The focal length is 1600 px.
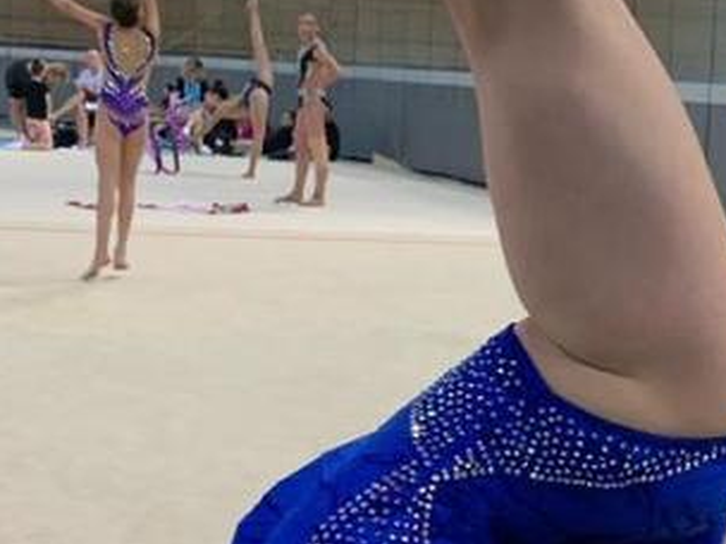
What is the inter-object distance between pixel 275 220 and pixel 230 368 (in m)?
6.73

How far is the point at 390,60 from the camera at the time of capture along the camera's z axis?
22.4 m

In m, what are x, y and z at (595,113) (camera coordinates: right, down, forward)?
(0.19, -0.13, 1.32)

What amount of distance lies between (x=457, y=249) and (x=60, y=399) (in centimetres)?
635

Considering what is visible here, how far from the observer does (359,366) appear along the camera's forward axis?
6769 mm

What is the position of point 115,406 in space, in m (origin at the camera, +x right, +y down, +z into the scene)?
(-0.86, 0.48, 5.82)

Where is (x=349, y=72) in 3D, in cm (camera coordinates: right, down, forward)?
(-17, -293, 2370)

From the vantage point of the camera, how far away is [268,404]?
5916 millimetres

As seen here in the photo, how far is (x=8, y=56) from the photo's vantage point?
28.2 metres

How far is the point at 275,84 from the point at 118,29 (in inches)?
684

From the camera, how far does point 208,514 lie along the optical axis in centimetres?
441

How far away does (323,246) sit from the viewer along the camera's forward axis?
11.7 metres

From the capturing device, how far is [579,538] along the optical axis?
1518 millimetres

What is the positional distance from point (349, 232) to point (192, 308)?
4.35 metres

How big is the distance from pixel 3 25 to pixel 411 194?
13.5 meters

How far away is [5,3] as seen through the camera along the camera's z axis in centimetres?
2867

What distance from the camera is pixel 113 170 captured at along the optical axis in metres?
9.37

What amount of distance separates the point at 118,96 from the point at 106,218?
0.72m

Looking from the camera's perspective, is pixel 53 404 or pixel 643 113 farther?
pixel 53 404
